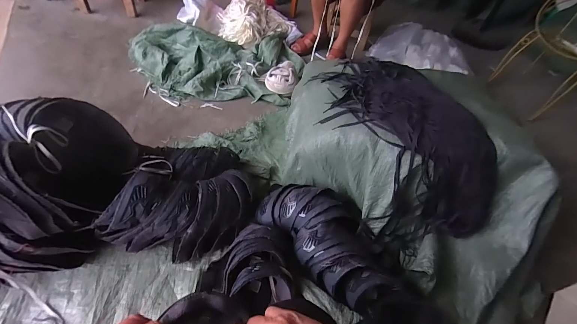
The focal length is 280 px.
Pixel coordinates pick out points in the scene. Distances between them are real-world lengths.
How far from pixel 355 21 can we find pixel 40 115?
1.361m

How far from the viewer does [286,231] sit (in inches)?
31.50

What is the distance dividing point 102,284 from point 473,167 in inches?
39.98

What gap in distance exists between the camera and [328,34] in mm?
1623

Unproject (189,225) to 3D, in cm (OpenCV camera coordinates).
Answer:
(-25.6, 16.5, 73.2)

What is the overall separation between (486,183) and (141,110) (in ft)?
4.223

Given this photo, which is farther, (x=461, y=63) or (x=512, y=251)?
(x=461, y=63)

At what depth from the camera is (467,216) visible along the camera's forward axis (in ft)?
2.677

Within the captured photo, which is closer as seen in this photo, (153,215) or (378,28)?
(153,215)

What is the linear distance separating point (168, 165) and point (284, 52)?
1112 mm

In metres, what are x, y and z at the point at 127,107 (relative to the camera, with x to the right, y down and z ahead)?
(-0.695, -0.236, 1.223)

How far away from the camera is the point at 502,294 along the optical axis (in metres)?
0.768

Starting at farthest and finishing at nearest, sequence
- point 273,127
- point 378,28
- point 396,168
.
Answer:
point 378,28 → point 273,127 → point 396,168

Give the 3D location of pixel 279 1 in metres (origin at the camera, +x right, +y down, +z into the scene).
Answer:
(-0.075, -1.315, 2.315)

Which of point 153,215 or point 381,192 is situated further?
point 381,192

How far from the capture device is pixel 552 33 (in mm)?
1631

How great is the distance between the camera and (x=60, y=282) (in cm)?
72.6

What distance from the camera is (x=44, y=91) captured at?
1.197 metres

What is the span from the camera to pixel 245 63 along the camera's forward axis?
1460mm

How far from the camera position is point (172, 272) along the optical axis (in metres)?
0.775

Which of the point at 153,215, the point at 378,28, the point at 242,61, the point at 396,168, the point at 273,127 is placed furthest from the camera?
the point at 378,28

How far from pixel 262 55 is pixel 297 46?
0.252 m

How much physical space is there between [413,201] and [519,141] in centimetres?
31.7
